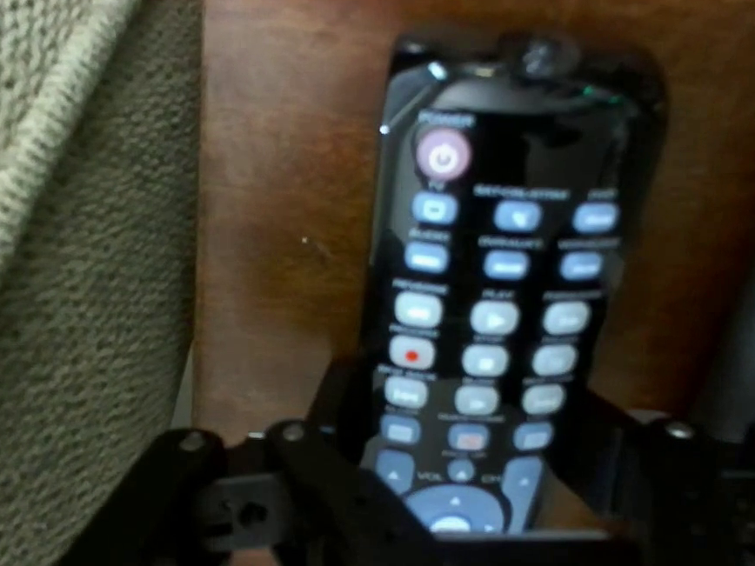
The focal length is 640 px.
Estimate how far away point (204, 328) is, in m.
0.164
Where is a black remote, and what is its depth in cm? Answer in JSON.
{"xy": [524, 125], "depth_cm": 10.5}
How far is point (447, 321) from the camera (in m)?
0.122
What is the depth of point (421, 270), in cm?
11.9
